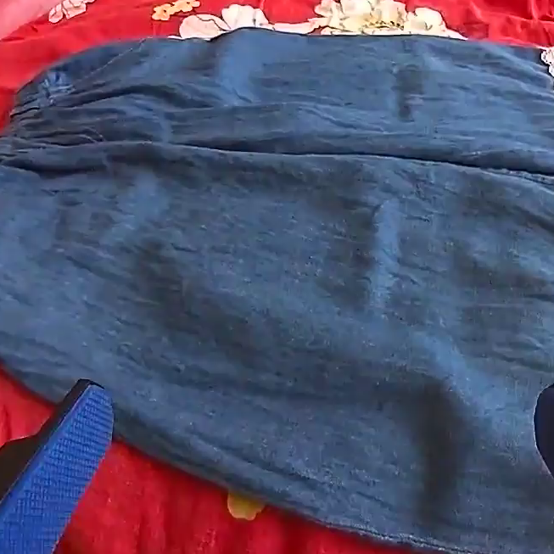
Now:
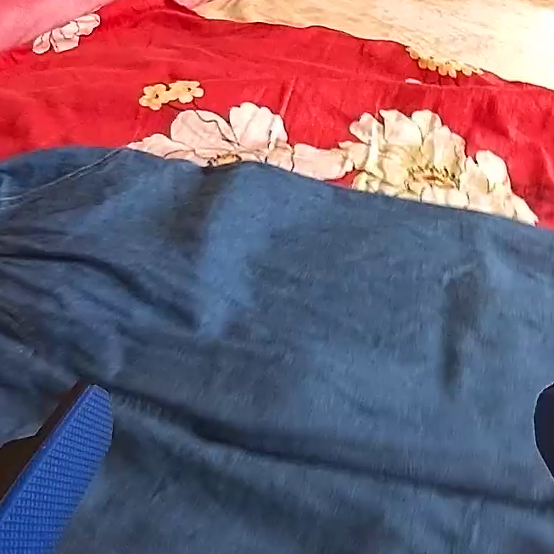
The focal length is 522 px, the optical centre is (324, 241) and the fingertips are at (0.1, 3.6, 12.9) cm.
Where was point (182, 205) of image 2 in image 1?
[198, 58]
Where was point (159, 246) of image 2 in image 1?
[187, 74]
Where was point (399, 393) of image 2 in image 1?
[367, 119]
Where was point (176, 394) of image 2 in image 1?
[210, 135]
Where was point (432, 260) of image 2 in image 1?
[383, 62]
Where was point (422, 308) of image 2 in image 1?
[380, 87]
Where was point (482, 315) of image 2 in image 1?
[425, 85]
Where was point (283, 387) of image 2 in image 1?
[283, 118]
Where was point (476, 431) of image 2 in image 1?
[425, 131]
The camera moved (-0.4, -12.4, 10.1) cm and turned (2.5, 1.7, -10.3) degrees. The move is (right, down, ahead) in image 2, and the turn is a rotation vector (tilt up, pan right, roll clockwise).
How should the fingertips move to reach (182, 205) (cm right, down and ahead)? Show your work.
Same point in image 1: (198, 58)
Lens distortion: too large to triangulate
Depth ≈ 28.9 cm
Right of the camera ≈ -8.1 cm
Down from the camera ≈ -2.1 cm
Offset = (right, down, depth) - fingertips = (-8.1, -2.1, 28.9) - (0.1, 3.6, 12.9) = (-8.2, -5.7, 16.0) cm
Is that point where the fingertips would close? no
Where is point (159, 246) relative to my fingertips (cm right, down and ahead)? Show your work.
Same point in image 1: (187, 74)
Lens distortion: too large to triangulate
Depth ≈ 25.7 cm
Right of the camera ≈ -8.4 cm
Down from the camera ≈ 0.2 cm
Offset = (right, down, depth) - fingertips = (-8.4, 0.2, 25.7) - (0.1, 3.6, 12.9) = (-8.5, -3.4, 12.8) cm
Is that point where the fingertips would close? no
